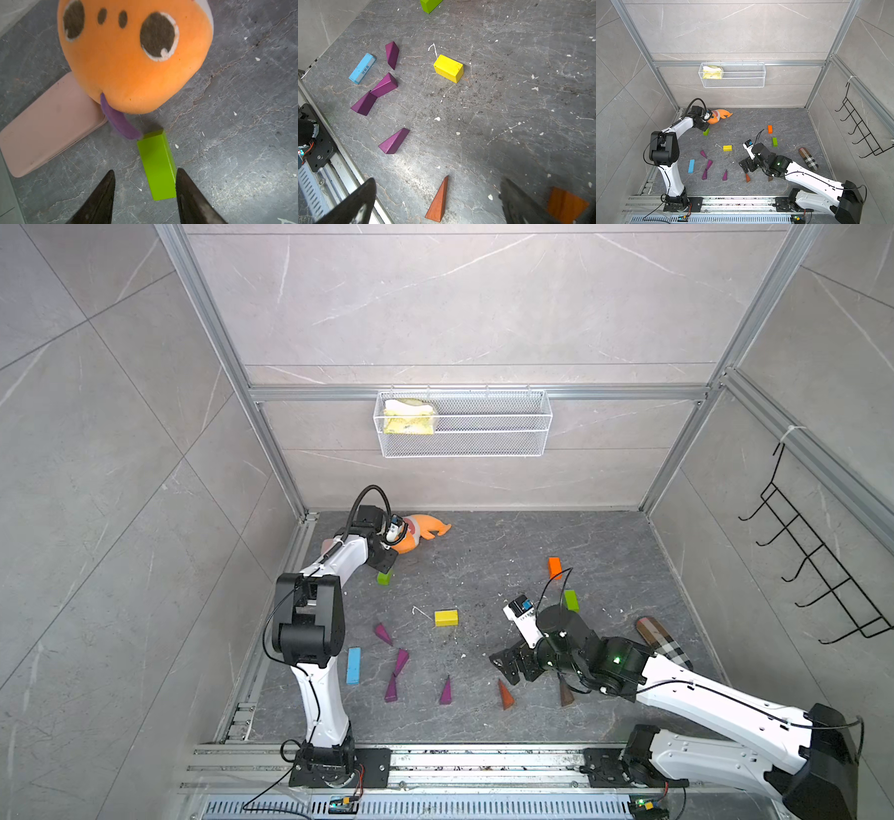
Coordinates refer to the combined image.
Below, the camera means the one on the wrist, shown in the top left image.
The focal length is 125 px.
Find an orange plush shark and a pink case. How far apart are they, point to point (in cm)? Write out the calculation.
Orange plush shark: pixel (133, 57), depth ≈ 7.3 cm
Pink case: pixel (50, 124), depth ≈ 15.3 cm
Offset across the image ≈ 11.9 cm
Depth offset = 15.3 - 7.3 = 8.0 cm
Distance = sqrt(offset across the image^2 + depth offset^2) = sqrt(11.9^2 + 8.0^2) = 14.3 cm
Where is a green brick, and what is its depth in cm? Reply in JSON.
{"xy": [155, 166], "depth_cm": 12.6}
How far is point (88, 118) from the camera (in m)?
0.143
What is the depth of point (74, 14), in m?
0.077
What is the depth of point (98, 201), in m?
0.065
